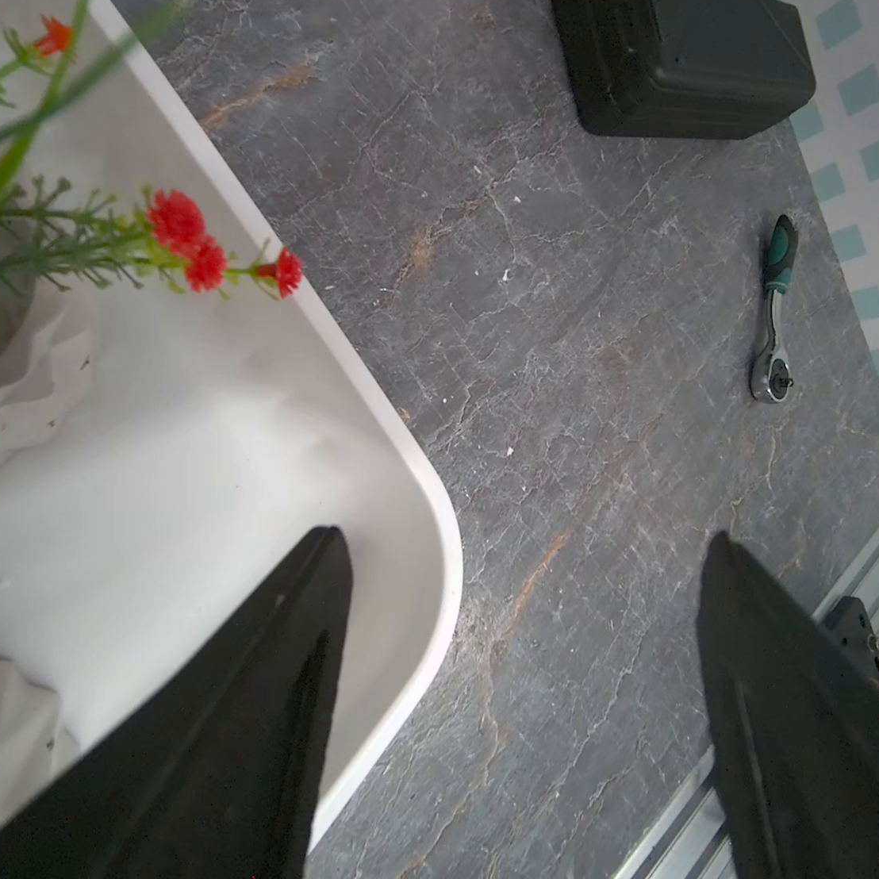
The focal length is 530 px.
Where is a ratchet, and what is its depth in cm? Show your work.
Pixel: (776, 305)
Opposite edges: (771, 403), (777, 218)
Size in pixels = √((777 - 771)² + (403 - 218)²) = 185 px
Real size ≈ 14.8 cm
Distance = focal length × real size / size in pixels = 530 × 14.8 / 185 = 42.4 cm
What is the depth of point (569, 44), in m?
0.323
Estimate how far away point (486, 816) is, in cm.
24.8
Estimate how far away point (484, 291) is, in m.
0.292
